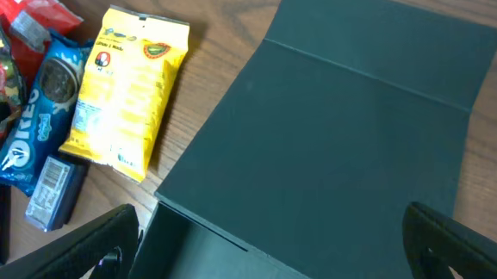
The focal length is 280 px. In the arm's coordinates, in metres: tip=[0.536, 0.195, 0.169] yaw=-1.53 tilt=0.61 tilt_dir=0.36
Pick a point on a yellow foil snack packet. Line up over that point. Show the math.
Yellow foil snack packet: pixel (141, 43)
Where the gripper would land: (299, 193)
Offset right in the picture ~ -0.168 m
Offset up in the picture ~ 0.145 m
Picture right, in the arm's axes = (cos(yaw), sin(yaw)) = (cos(-1.53), sin(-1.53)) = (0.041, -0.999)
Picture up, in the arm's axes = (-sin(yaw), cos(yaw)) = (0.999, 0.041)
Move = offset right * picture right + offset up * picture up = -0.168 * (0.041, -0.999) + 0.145 * (0.999, 0.041) = (0.138, 0.174) m
New position = tip + move = (0.536, 0.195) + (0.138, 0.174) = (0.674, 0.369) m
Distance to move = sqrt(0.138**2 + 0.174**2) = 0.222 m
Already lined up (within 0.02 m)? 0.222 >= 0.02, so no
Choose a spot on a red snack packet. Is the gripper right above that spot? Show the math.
Red snack packet: pixel (32, 12)
Where the gripper would land: (299, 193)
Offset right in the picture ~ -0.304 m
Offset up in the picture ~ 0.189 m
Picture right, in the arm's axes = (cos(yaw), sin(yaw)) = (cos(-1.53), sin(-1.53)) = (0.041, -0.999)
Picture up, in the arm's axes = (-sin(yaw), cos(yaw)) = (0.999, 0.041)
Move = offset right * picture right + offset up * picture up = -0.304 * (0.041, -0.999) + 0.189 * (0.999, 0.041) = (0.176, 0.311) m
New position = tip + move = (0.536, 0.195) + (0.176, 0.311) = (0.712, 0.506) m
Distance to move = sqrt(0.176**2 + 0.311**2) = 0.357 m
Lined up (within 0.02 m)? 0.357 >= 0.02, so no
